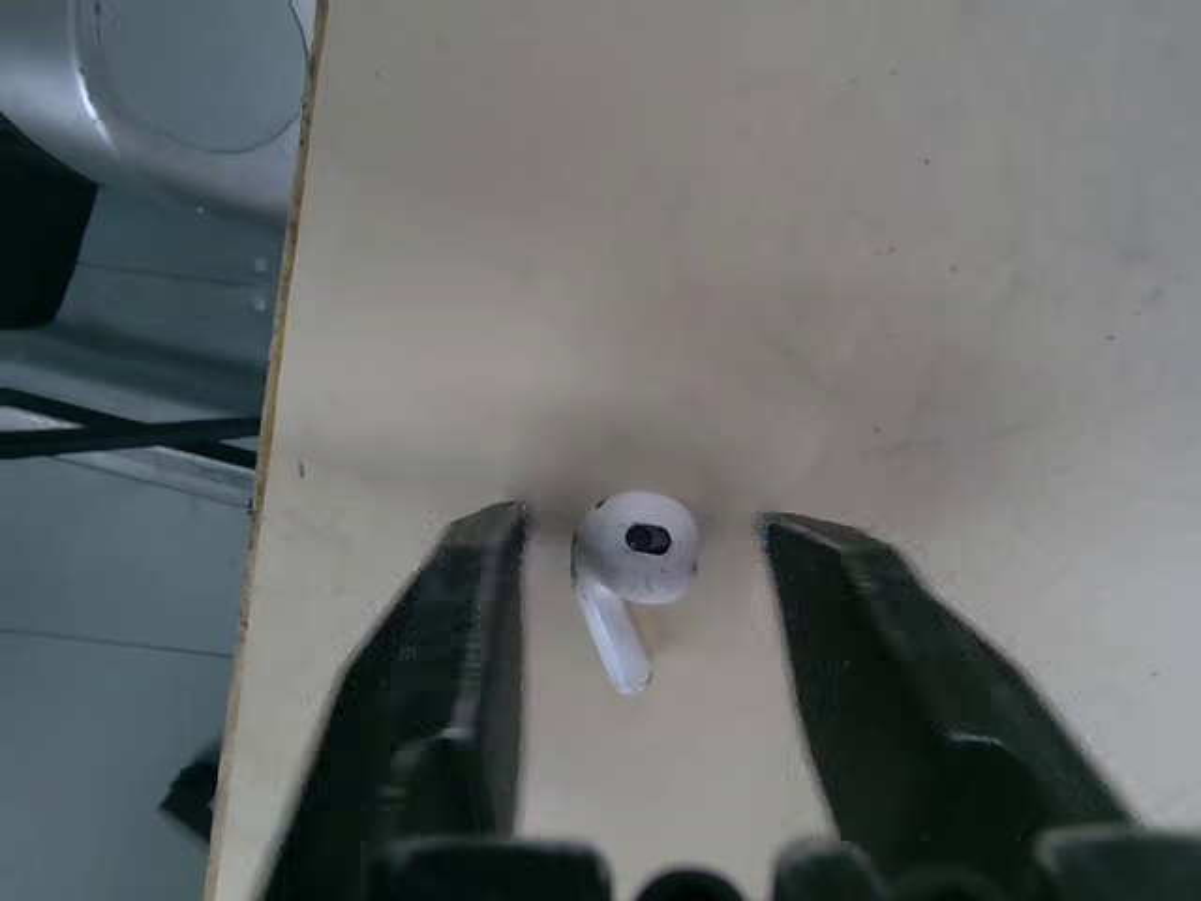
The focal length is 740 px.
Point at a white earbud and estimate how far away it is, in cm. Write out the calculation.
Position in the image: (635, 543)
Opposite edges: (635, 492), (635, 691)
Apparent size = 691 - 492 = 199 px
True size: about 2.8 cm
Distance from the camera = focal length * true size / apparent size = 740 * 2.8 / 199 = 10.4 cm
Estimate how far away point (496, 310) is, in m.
0.090
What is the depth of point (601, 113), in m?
0.085
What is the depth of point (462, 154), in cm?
8.6
